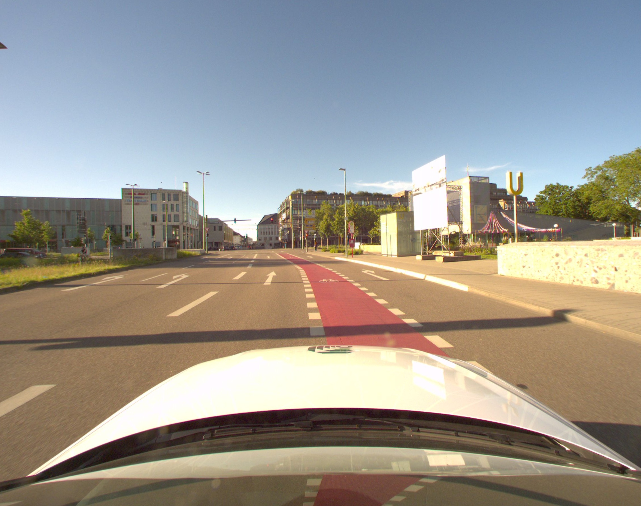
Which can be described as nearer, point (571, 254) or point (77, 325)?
point (77, 325)

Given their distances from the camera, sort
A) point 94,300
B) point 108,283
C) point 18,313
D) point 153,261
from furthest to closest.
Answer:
point 153,261 > point 108,283 > point 94,300 > point 18,313

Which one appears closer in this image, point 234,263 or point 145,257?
point 234,263

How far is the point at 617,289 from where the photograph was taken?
297 inches

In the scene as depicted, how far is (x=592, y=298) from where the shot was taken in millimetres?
6319

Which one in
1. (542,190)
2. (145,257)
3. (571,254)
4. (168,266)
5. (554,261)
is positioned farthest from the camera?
(542,190)

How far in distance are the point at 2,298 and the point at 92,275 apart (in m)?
5.65

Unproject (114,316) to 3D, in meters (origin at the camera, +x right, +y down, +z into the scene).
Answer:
(-4.30, 1.31, 5.89)

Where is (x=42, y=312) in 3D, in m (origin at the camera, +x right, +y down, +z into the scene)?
(-6.22, 1.30, 6.32)

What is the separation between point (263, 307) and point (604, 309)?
7.06 m

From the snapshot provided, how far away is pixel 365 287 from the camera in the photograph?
945 centimetres

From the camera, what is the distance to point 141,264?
730 inches

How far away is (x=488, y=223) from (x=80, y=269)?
58764mm

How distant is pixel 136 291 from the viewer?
9.01 meters

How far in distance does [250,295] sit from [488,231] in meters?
55.9

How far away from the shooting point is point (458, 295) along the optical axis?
781 cm

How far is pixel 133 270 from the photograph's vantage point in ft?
52.6

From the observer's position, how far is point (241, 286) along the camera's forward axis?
986 centimetres

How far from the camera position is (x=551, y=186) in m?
72.3

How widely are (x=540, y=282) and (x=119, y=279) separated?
16.1 metres

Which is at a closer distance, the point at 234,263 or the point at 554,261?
the point at 554,261

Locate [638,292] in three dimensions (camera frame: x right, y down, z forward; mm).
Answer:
(8440, 1022, 7099)

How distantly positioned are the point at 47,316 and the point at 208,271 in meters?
9.29
